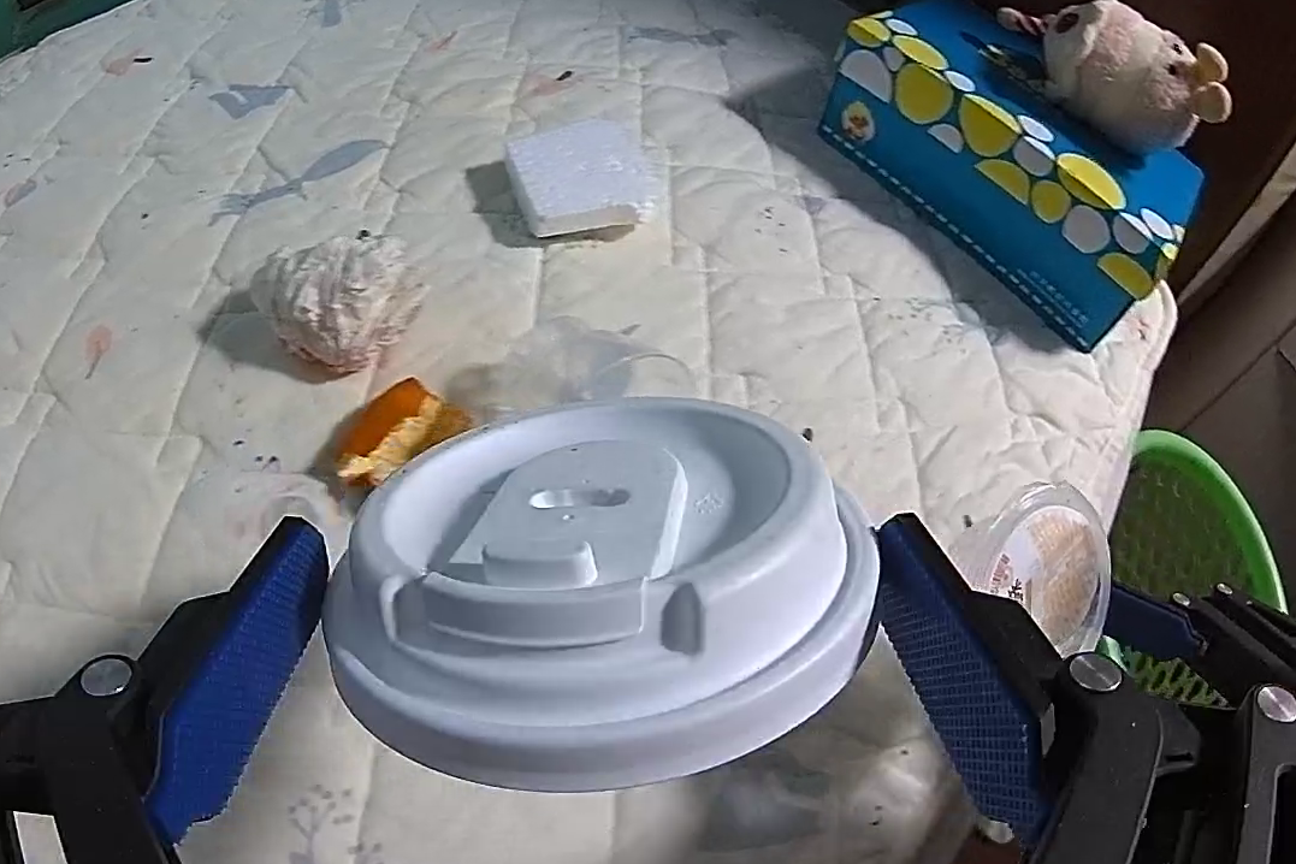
the foam block width, estimated (millimeters) = 65
the stuffed toy near (1120, 71) camera distance (millimeters) = 308
line length the foam block near (579, 175) to the tissue box near (940, 104) (millimeters) = 201
the cup lid near (598, 593) distance from the stuffed toy near (1120, 71) (millimeters) = 397
